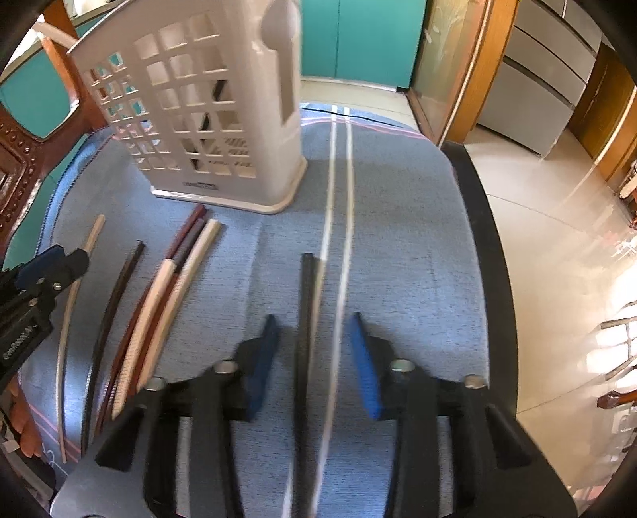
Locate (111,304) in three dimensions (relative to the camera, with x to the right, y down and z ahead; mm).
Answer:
(-147, 33, 131)

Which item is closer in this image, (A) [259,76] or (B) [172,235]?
(A) [259,76]

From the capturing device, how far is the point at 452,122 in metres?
0.678

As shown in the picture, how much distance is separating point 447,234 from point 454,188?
4.7cm

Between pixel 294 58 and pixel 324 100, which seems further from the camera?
pixel 324 100

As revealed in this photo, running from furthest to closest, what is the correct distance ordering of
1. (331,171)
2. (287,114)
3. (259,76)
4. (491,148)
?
(491,148)
(331,171)
(287,114)
(259,76)

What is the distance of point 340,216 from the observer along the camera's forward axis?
0.535 feet

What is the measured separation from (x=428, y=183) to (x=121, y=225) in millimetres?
256

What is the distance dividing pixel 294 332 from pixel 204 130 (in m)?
0.127

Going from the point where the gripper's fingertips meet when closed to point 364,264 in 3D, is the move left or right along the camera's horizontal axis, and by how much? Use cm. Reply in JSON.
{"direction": "right", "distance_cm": 3.0}

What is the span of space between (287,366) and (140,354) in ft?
0.313

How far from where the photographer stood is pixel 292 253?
6.02 inches

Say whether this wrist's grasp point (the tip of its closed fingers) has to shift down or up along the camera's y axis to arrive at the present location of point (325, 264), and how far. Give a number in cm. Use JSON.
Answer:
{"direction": "up", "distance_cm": 3.3}

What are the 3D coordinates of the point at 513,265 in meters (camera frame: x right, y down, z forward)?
(0.688, 0.027, 0.641)

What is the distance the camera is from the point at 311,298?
0.139 metres

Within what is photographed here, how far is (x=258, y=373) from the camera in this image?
0.072 m

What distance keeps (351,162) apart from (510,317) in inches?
28.34

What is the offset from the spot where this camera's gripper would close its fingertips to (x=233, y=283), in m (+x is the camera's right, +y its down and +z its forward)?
(-0.051, -0.021, 0.015)

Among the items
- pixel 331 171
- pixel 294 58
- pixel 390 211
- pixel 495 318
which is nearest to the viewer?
pixel 294 58

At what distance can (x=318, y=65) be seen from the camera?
1.056 meters

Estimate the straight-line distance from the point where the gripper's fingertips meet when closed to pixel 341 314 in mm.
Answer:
16

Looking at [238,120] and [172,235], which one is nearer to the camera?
[238,120]

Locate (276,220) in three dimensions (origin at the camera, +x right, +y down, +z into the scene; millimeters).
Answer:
(-26, -26, 165)

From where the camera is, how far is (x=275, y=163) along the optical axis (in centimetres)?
14.1

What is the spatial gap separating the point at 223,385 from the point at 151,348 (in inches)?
3.82

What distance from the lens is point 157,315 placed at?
13.0cm

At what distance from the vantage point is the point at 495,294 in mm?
585
